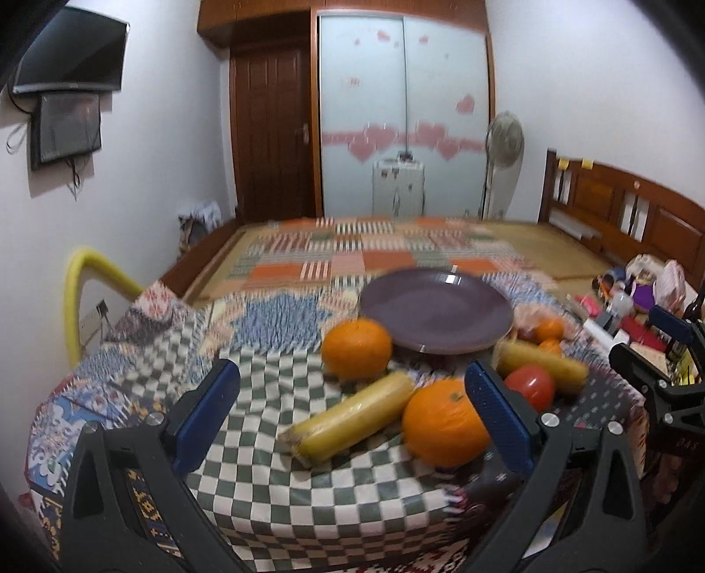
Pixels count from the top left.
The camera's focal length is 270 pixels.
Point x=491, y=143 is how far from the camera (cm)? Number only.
146.3
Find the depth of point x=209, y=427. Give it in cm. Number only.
7.8
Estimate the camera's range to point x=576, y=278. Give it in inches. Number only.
32.1
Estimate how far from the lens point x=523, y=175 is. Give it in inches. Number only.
64.8
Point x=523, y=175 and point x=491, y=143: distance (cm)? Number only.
42.6
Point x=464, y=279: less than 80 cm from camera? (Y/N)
Y
